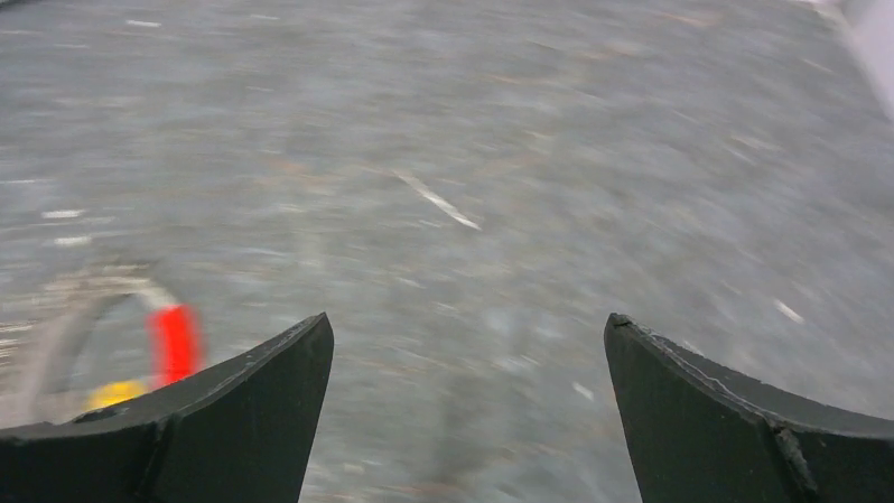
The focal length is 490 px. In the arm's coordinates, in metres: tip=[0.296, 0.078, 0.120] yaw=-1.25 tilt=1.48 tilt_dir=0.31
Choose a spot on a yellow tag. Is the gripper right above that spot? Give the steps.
Yellow tag: at (123, 387)
Going straight down, the gripper lands at: (454, 428)
Error right in the picture: about -0.169 m
Error up in the picture: about 0.018 m
Picture right, in the arm's axes = (cos(yaw), sin(yaw)) = (cos(-1.25), sin(-1.25)) = (0.315, -0.949)
Picture up, in the arm's axes = (-sin(yaw), cos(yaw)) = (0.949, 0.315)
Move = error right * picture right + error up * picture up = -0.169 * (0.315, -0.949) + 0.018 * (0.949, 0.315) = (-0.036, 0.166) m
New position = tip + move = (0.296, 0.078) + (-0.036, 0.166) = (0.260, 0.244) m
Distance to move = sqrt((-0.036)^2 + 0.166^2) = 0.170 m
Lined up (within 0.02 m)? 0.170 >= 0.02, so no
